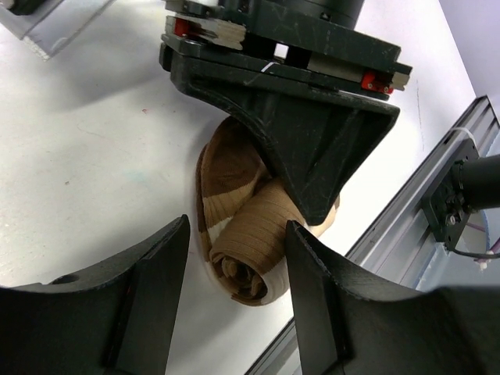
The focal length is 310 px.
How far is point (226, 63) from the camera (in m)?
0.10
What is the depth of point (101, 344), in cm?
6.5
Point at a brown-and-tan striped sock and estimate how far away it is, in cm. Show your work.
Location: (245, 207)
Endpoints: (200, 153), (285, 291)
Span in the image = sqrt((285 - 200)^2 + (291 - 153)^2) = 162 px
True span: about 9.2 cm
Depth = focal length * true span / span in the image = 310 * 9.2 / 162 = 17.6 cm
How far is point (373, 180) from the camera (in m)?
0.29
